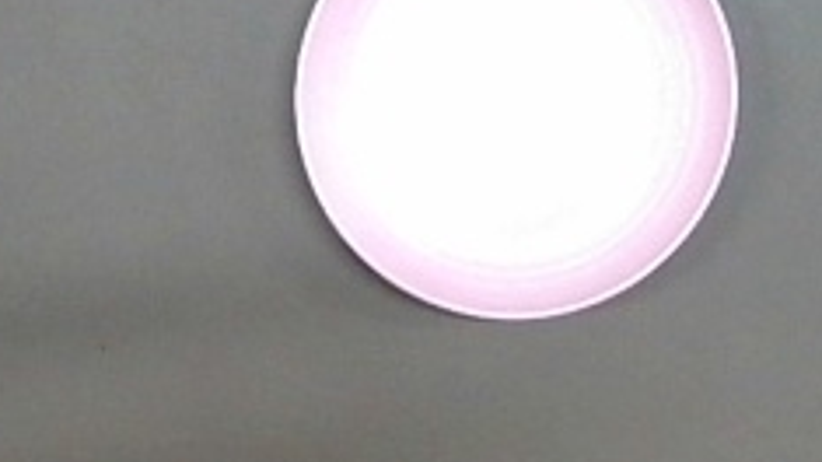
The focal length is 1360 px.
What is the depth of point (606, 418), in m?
0.651
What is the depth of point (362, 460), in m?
0.657
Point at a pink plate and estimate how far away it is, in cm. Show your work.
Location: (515, 82)
Opposite edges: (299, 96), (736, 96)
Size in the image = 736 - 299 = 437 px
True size: about 19.6 cm
Depth = focal length * true size / size in the image = 1360 * 19.6 / 437 = 61.0 cm
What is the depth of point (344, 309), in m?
0.644
